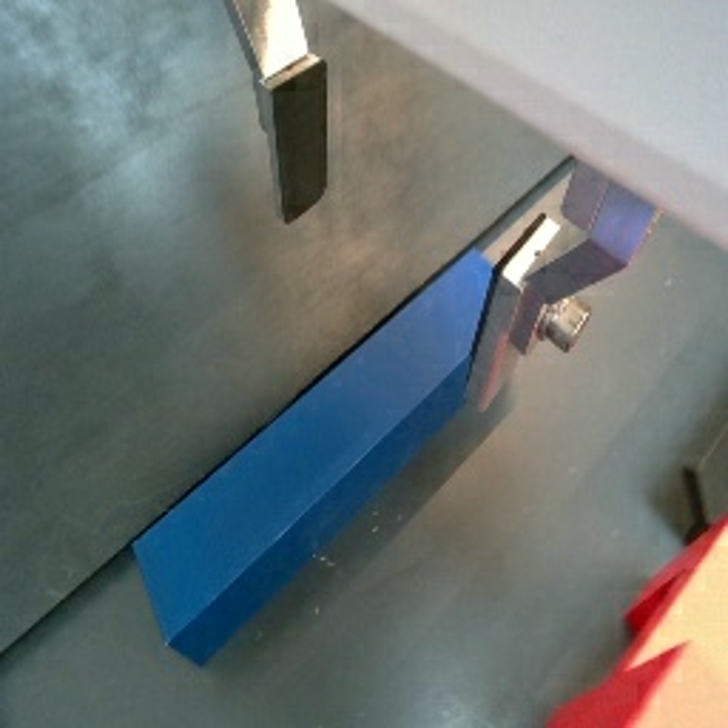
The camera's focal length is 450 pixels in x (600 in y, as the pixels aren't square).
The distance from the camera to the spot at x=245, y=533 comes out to 7.2in.
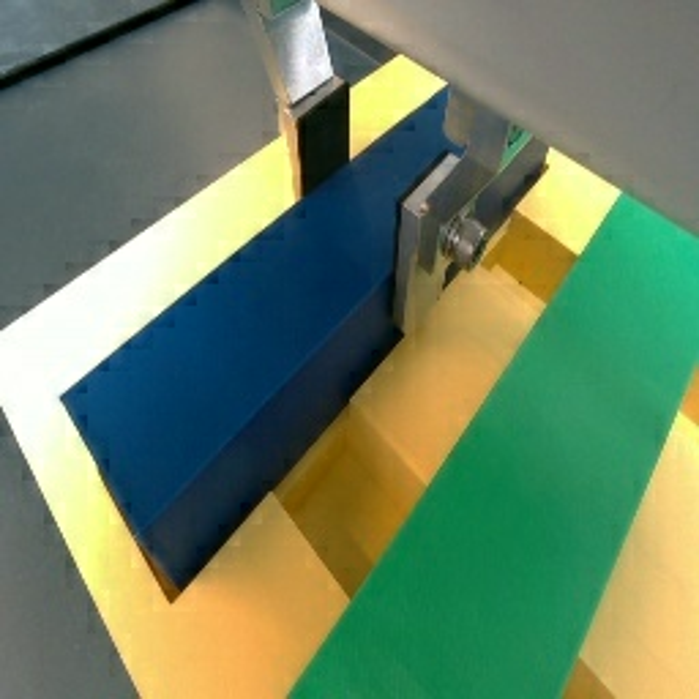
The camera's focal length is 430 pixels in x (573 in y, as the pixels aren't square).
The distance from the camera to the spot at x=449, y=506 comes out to 3.7in.
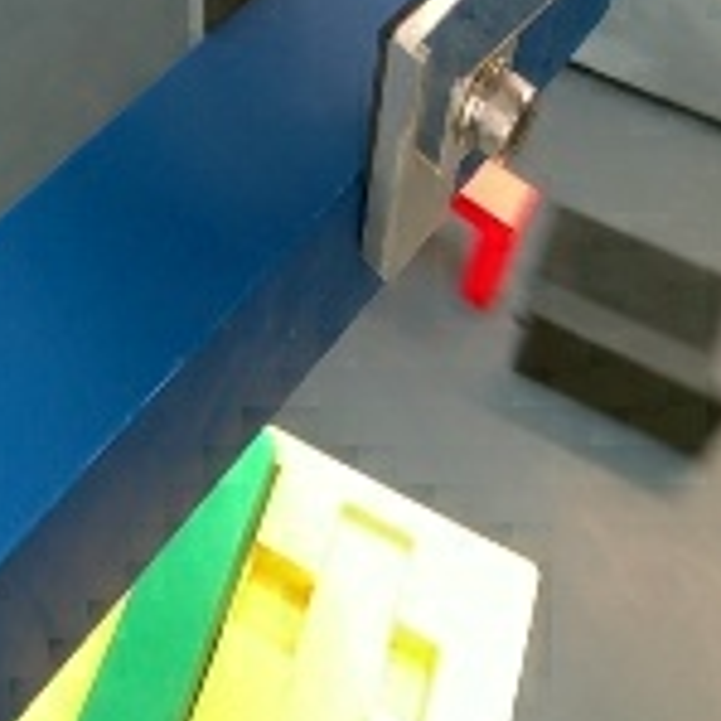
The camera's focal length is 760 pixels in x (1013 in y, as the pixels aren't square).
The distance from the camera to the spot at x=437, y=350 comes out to 19.7in.
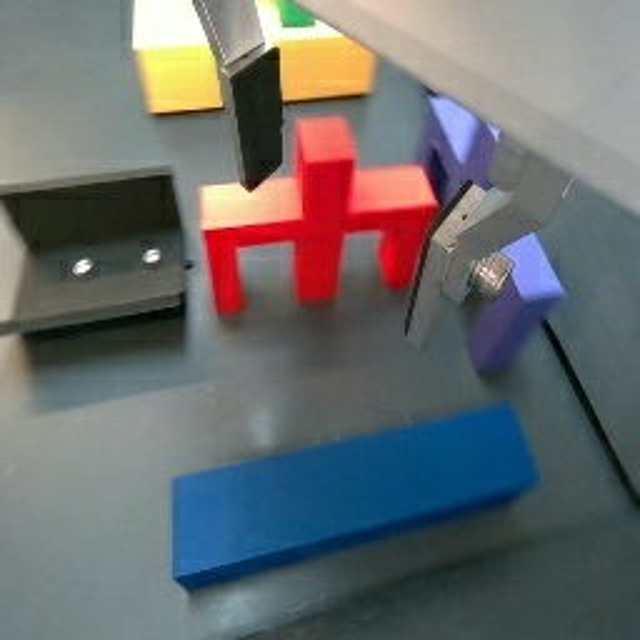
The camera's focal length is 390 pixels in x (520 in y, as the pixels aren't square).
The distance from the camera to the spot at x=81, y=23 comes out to 17.9in.
